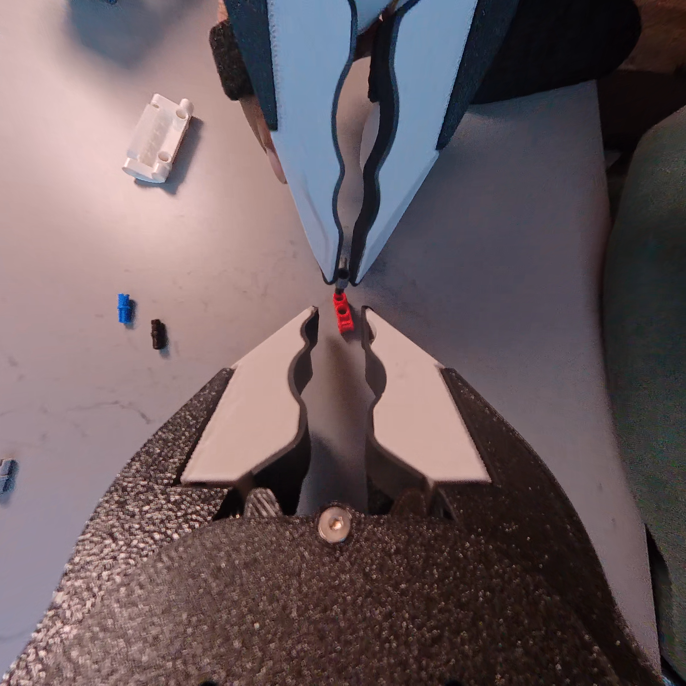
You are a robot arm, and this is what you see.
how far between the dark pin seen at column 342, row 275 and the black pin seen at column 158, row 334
I get 0.103 m.
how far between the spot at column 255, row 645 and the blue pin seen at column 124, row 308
I get 0.166 m.
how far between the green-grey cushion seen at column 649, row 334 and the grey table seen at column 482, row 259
I get 0.090 m.
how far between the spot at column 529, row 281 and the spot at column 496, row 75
I get 0.144 m.
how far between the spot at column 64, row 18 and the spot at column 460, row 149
I get 0.287 m.
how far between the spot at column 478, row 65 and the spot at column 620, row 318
I get 0.149 m.
